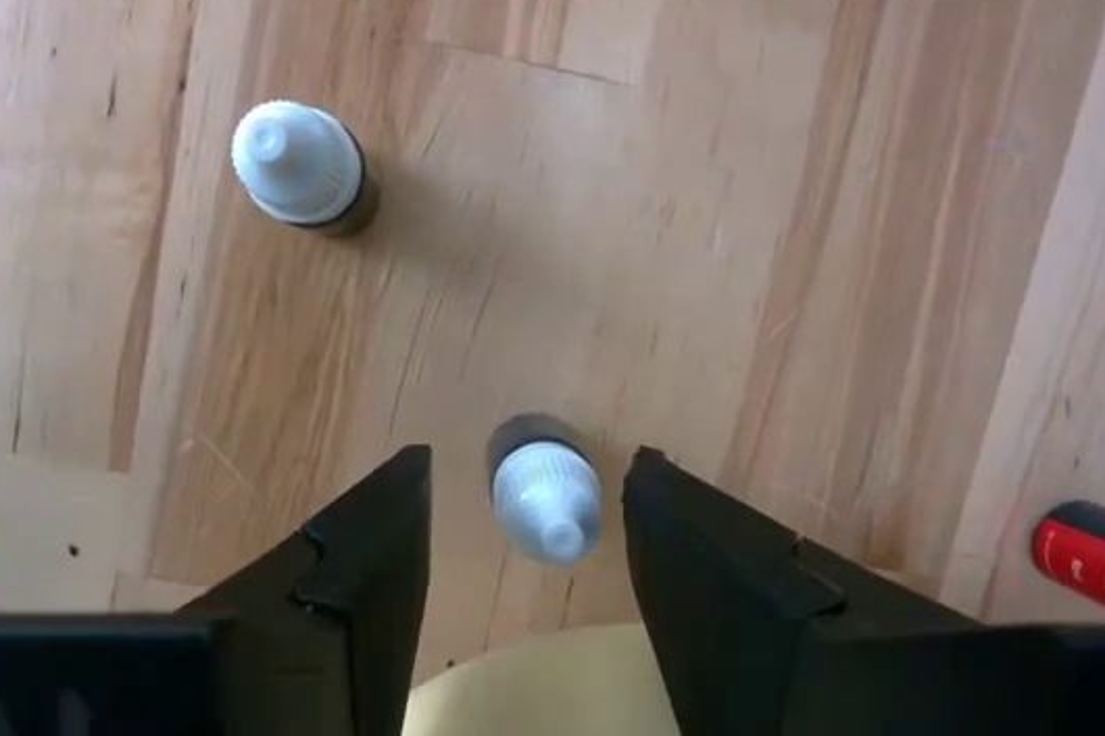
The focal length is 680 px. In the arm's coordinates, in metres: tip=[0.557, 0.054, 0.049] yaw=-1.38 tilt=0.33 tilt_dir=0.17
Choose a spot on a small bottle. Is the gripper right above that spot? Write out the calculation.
Small bottle: pixel (545, 478)
Where the gripper would land: (540, 483)
Gap right in the image: about -0.001 m
Gap up in the image: about 0.002 m
Image right, in the arm's axes = (cos(yaw), sin(yaw)) = (cos(-1.38), sin(-1.38)) = (0.190, -0.982)
Image up, in the arm's axes = (-sin(yaw), cos(yaw)) = (0.982, 0.190)
Move = gap right * image right + gap up * image up = -0.001 * (0.190, -0.982) + 0.002 * (0.982, 0.190) = (0.002, 0.001) m
New position = tip + move = (0.557, 0.054) + (0.002, 0.001) = (0.559, 0.055) m
Length of the move = sqrt(0.002^2 + 0.001^2) = 0.002 m
Lined up (within 0.02 m)? 0.002 < 0.02, so yes
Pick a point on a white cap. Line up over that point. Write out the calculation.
White cap: pixel (295, 149)
Where the gripper would land: (540, 483)
Gap right in the image: about -0.034 m
Gap up in the image: about 0.048 m
Image right, in the arm's axes = (cos(yaw), sin(yaw)) = (cos(-1.38), sin(-1.38)) = (0.190, -0.982)
Image up, in the arm's axes = (-sin(yaw), cos(yaw)) = (0.982, 0.190)
Move = gap right * image right + gap up * image up = -0.034 * (0.190, -0.982) + 0.048 * (0.982, 0.190) = (0.041, 0.043) m
New position = tip + move = (0.557, 0.054) + (0.041, 0.043) = (0.598, 0.097) m
Length of the move = sqrt(0.041^2 + 0.043^2) = 0.059 m
Lined up to begin with (within 0.02 m)? 0.059 >= 0.02, so no
